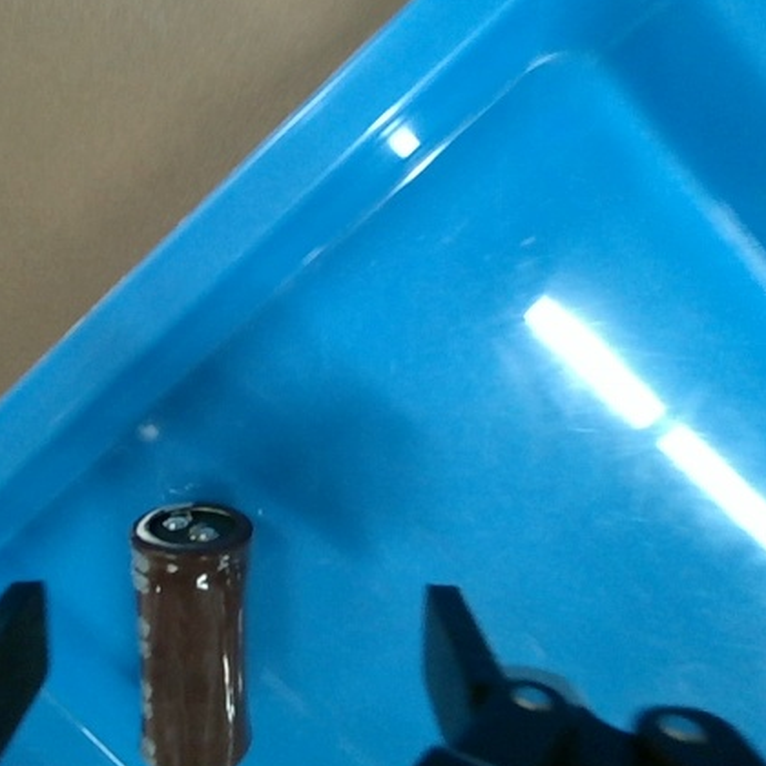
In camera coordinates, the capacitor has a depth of 161 mm.
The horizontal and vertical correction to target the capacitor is 9 mm to the left and 0 mm down.
